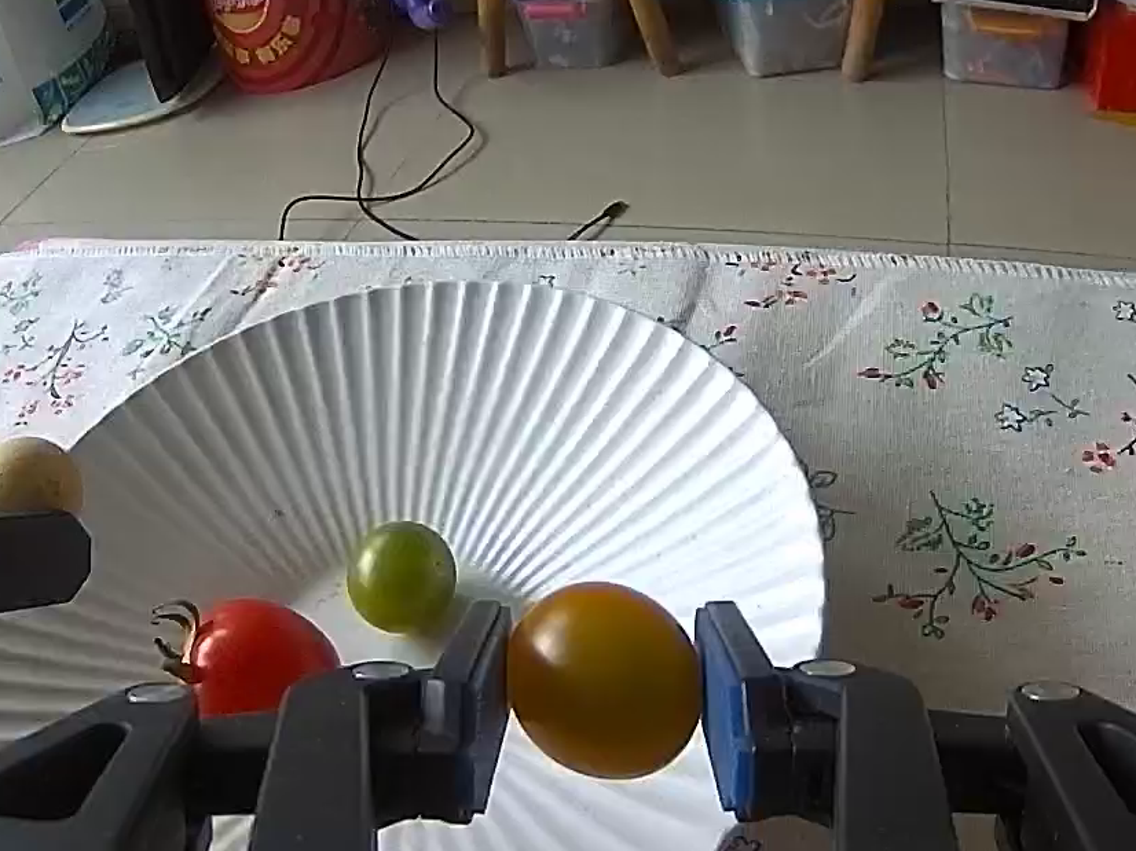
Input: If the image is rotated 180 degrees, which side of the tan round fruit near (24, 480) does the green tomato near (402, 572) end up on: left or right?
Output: left
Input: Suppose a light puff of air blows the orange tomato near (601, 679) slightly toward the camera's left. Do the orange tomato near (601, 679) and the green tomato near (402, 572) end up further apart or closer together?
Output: closer together
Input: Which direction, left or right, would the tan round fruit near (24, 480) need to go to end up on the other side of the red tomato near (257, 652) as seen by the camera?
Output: right
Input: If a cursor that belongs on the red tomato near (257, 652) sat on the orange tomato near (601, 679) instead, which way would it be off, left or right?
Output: right
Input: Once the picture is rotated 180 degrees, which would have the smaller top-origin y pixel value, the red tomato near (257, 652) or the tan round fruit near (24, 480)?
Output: the red tomato
